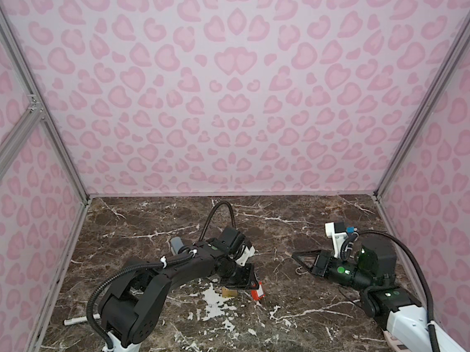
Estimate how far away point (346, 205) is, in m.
1.197
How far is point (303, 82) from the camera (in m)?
0.936
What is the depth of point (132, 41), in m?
0.846
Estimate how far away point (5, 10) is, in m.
0.782
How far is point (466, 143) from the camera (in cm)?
85.1
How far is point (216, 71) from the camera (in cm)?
90.9
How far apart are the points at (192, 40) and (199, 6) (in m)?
0.081
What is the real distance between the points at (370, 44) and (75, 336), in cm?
115.6
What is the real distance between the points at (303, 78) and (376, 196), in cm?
60.3
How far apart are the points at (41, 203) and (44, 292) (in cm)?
29.0
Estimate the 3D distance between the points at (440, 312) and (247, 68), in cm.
94.5
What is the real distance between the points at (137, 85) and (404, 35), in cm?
75.3
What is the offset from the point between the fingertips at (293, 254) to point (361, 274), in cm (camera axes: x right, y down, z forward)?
11.7, 3.1, -11.8
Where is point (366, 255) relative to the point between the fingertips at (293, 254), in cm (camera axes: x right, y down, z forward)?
11.1, -1.5, -15.3
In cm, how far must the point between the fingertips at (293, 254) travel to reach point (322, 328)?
27.0
